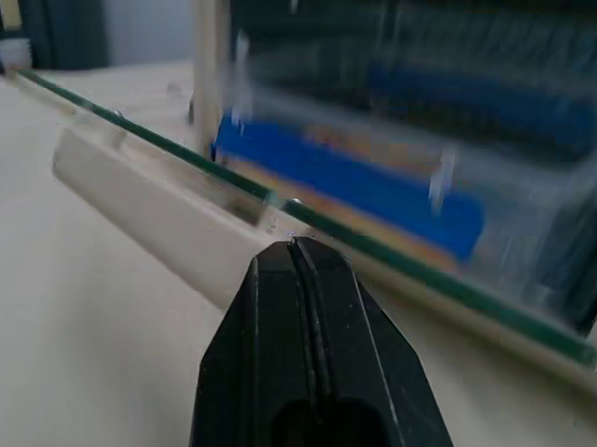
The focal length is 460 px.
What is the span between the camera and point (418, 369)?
0.06 metres

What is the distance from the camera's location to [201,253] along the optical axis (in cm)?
10.9

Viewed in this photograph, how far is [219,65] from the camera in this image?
277mm

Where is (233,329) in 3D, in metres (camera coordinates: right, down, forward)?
(-0.010, 0.016, 0.068)

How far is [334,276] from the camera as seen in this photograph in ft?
0.24

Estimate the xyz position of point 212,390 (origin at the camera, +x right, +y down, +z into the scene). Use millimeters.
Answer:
(-11, 22, 59)

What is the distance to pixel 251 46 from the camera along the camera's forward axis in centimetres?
28.4

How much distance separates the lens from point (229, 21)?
27.3cm

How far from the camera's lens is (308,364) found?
0.201ft

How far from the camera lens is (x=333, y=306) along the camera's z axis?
0.224 feet

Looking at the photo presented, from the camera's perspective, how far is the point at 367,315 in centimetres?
6.8
